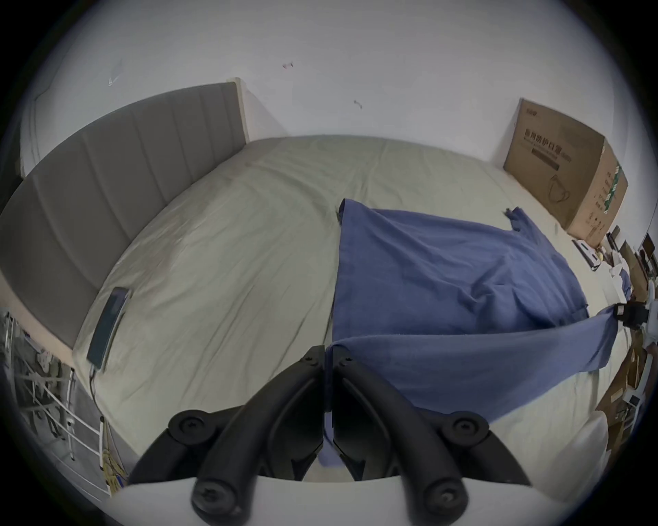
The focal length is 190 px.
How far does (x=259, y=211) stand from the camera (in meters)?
0.363

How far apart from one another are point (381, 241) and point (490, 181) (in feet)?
2.162

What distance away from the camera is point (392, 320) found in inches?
8.19

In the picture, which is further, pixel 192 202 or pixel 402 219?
pixel 192 202

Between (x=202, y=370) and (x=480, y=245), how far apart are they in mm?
464

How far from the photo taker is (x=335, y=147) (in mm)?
663

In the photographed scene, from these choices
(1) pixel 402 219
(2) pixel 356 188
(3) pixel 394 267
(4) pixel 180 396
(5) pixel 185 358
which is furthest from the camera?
(2) pixel 356 188

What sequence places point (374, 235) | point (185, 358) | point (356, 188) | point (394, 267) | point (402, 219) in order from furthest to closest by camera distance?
point (356, 188)
point (402, 219)
point (374, 235)
point (394, 267)
point (185, 358)

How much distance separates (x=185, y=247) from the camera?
30.2 cm

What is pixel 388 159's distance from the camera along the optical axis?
1.872 feet

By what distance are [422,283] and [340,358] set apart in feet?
0.622

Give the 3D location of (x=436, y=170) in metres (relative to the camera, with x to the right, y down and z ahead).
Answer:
(0.350, -0.307, 0.532)

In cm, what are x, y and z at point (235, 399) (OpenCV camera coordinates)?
(-9.4, 13.7, 15.1)

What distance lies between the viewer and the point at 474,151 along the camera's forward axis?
0.765 meters

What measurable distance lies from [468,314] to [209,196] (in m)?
0.596

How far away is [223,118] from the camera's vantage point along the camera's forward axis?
1.984 ft

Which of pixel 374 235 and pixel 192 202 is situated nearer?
pixel 374 235

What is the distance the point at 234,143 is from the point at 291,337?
926mm

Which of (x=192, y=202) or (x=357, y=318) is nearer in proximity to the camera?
(x=357, y=318)

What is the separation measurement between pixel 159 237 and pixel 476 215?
2.406 ft

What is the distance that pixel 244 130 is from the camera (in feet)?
2.622

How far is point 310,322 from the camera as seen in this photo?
212 millimetres

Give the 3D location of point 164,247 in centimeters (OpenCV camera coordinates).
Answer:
(-34.1, -3.5, 30.7)
